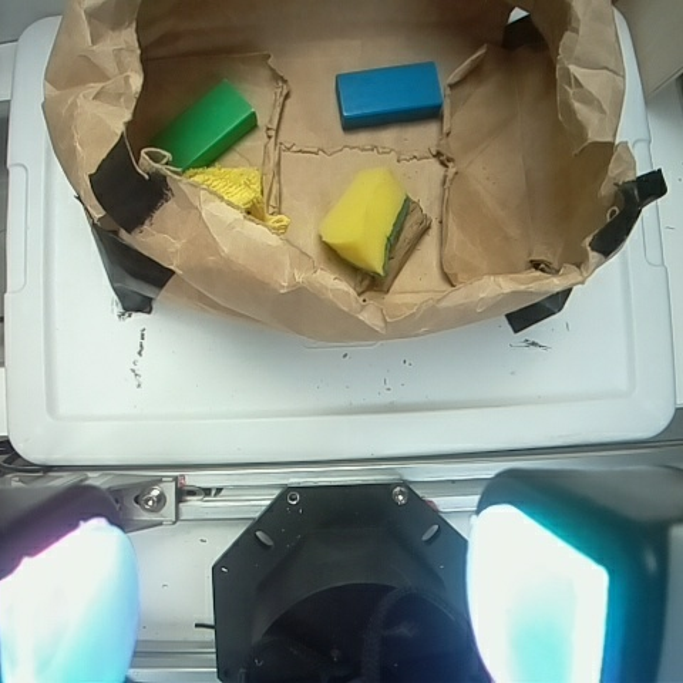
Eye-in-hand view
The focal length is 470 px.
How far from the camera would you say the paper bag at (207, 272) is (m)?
0.178 m
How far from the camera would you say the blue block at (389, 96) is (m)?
0.276 m
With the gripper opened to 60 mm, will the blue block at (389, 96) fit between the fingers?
yes
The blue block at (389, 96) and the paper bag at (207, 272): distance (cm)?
18.1 cm
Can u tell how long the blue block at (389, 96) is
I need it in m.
0.063 m
